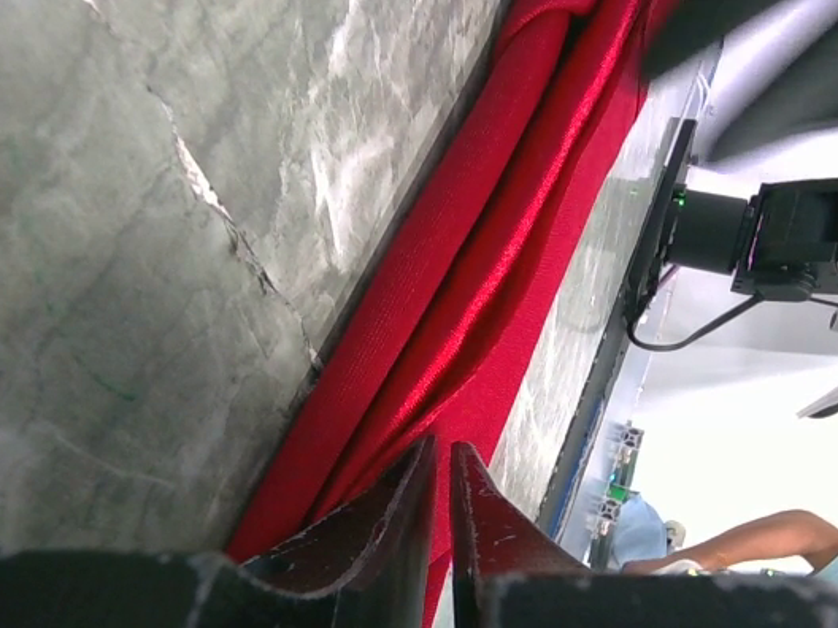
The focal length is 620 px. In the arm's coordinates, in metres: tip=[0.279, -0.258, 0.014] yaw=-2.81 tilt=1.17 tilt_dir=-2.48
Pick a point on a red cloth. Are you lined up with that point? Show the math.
Red cloth: at (437, 346)
Where the gripper would land if lowered vertically: (436, 455)
Gap right in the image ~ -0.004 m
Gap up in the image ~ 0.032 m
Image right, in the arm's axes = (cos(yaw), sin(yaw)) = (cos(-2.81), sin(-2.81)) = (-0.946, -0.326)
Image up, in the arm's axes = (-sin(yaw), cos(yaw)) = (0.326, -0.946)
Move = gap right * image right + gap up * image up = -0.004 * (-0.946, -0.326) + 0.032 * (0.326, -0.946) = (0.014, -0.029) m
Goal = tip + move = (0.279, -0.258) + (0.014, -0.029) = (0.293, -0.287) m
Length of the move = sqrt(0.014**2 + (-0.029)**2) = 0.032 m
Lined up (within 0.02 m)? 0.032 >= 0.02, so no
